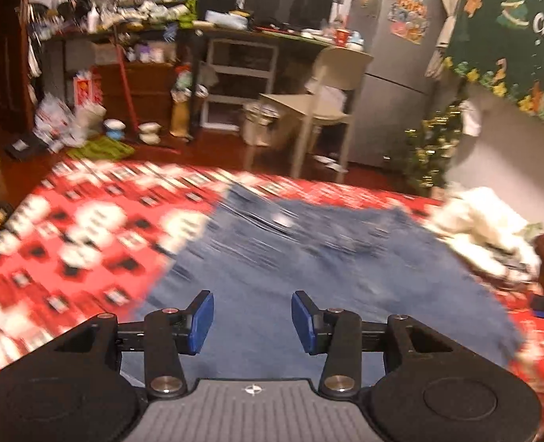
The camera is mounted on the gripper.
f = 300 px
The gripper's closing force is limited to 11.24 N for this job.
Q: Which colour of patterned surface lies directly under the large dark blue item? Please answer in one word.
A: Red
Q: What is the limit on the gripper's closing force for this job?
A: The gripper's closing force is limited to 11.24 N.
Q: Say the depth of the spot near (x=393, y=56). I need it in centimeters. Reply in plain English.
A: About 147.1 cm.
Q: please estimate depth for the beige chair near (x=341, y=69)
I need it in centimeters. Reply in plain English.
A: Roughly 116.0 cm.
Q: distance from camera to the surface at (x=231, y=375) in centimeters? Reply in plain English.
A: Around 21.6 cm.
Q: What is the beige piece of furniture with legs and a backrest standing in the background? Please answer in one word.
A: Chair
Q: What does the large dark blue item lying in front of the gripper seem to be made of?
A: It seems to be made of fabric.
